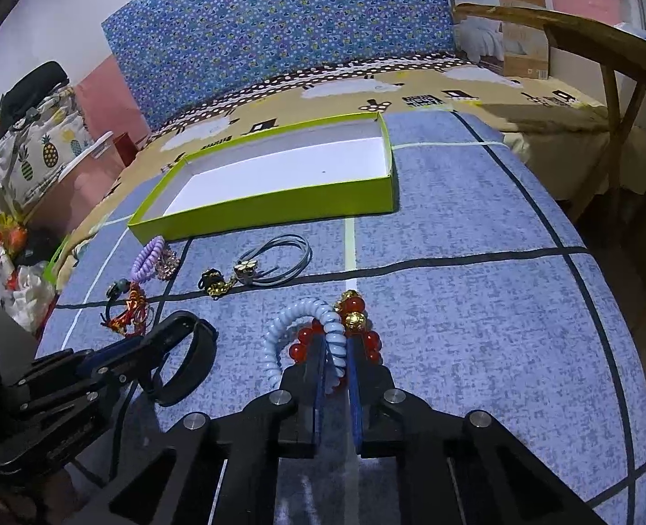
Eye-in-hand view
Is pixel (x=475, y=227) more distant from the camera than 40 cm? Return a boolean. False
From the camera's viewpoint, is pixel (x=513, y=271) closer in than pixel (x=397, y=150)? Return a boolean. True
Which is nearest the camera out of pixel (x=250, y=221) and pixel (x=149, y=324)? Pixel (x=149, y=324)
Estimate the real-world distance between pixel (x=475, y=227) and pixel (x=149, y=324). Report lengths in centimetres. Approx. 26 cm
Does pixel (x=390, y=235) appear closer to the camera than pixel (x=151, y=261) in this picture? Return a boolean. True
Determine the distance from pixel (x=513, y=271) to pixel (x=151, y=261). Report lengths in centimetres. Approx. 29 cm
